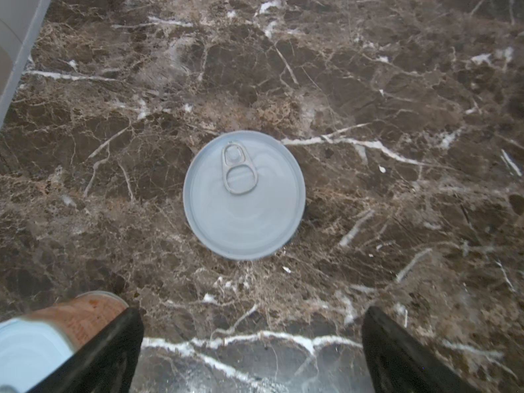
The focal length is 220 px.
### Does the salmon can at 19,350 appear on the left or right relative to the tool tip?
Left.

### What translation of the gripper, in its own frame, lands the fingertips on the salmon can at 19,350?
0.130 m to the left / 0.042 m down / 0.015 m forward.

